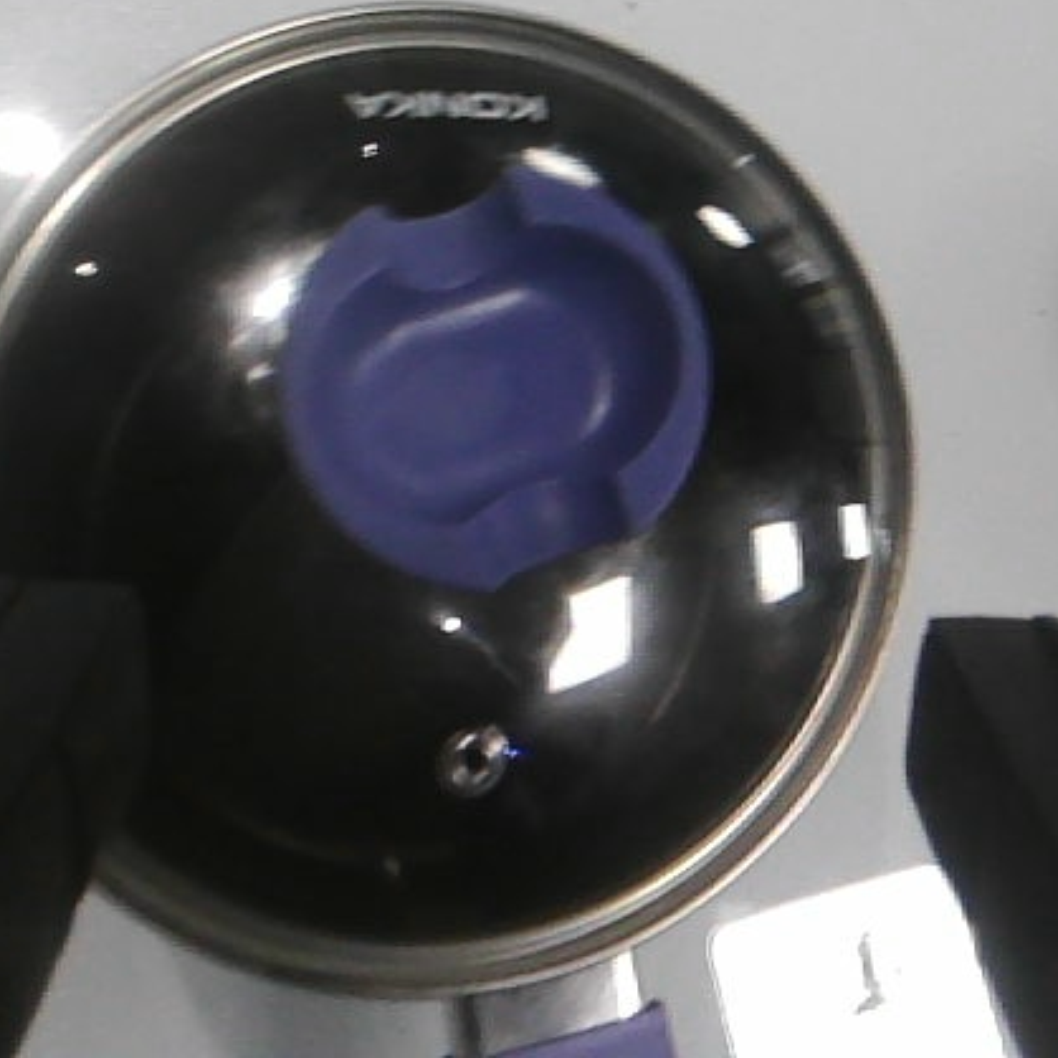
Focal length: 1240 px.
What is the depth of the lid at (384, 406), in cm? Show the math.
True size ≈ 17.1 cm
Edges: (185, 69), (682, 911)
Apparent size = √((682 − 185)² + (911 − 69)²) = 978 px
Distance = focal length × true size / apparent size = 1240 × 17.1 / 978 = 21.7 cm
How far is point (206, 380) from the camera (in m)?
0.213
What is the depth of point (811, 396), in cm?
23.3
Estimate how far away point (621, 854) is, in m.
0.205
